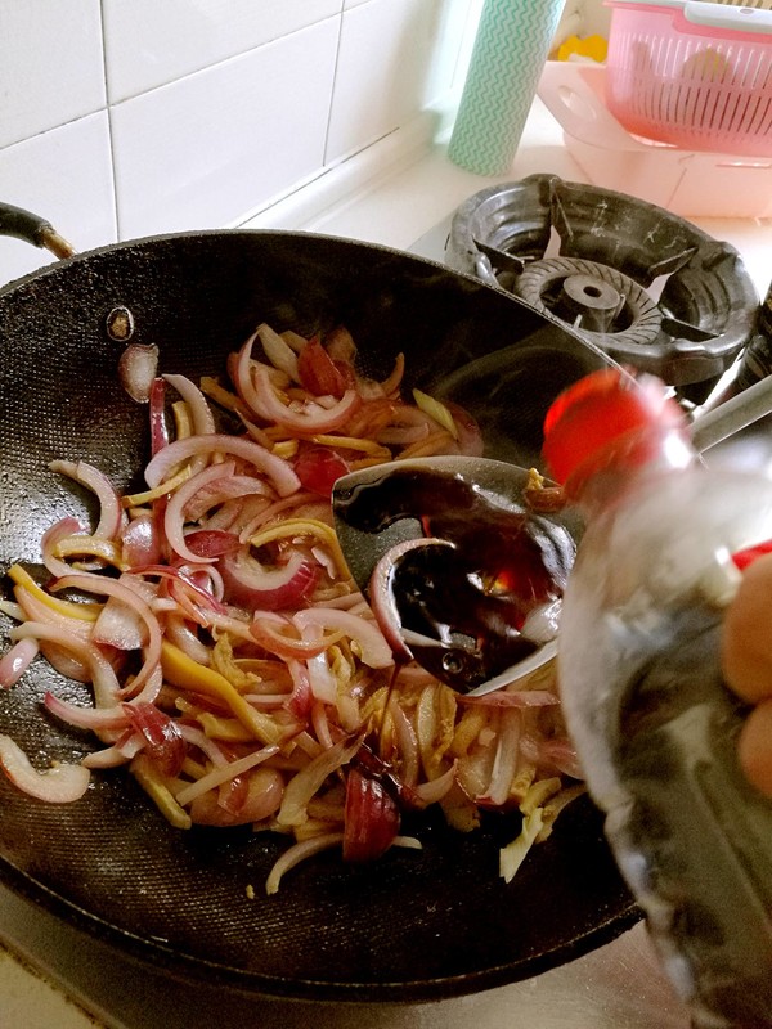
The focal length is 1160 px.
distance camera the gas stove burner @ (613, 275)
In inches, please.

approximately 29.7 in

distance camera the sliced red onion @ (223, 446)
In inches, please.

approximately 23.9 in

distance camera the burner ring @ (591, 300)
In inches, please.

approximately 28.0 in

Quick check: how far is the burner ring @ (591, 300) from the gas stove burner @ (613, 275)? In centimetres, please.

approximately 5.4 cm

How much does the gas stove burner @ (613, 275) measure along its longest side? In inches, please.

approximately 8.2 in

